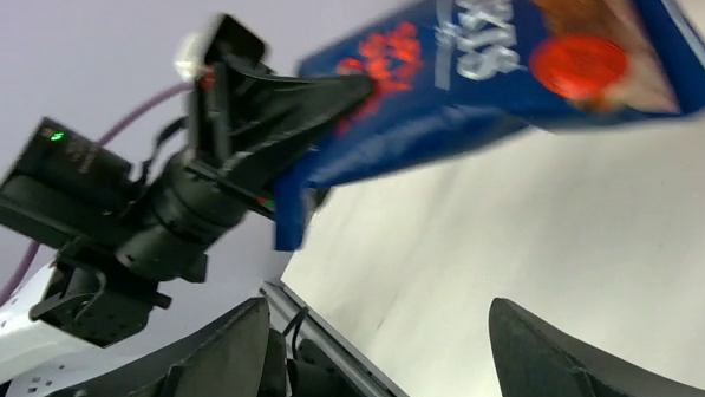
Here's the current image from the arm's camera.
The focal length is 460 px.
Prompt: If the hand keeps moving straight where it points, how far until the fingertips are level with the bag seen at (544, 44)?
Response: 8.6 centimeters

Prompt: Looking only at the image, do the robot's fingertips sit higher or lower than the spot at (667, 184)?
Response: lower

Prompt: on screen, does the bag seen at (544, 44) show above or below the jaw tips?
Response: above

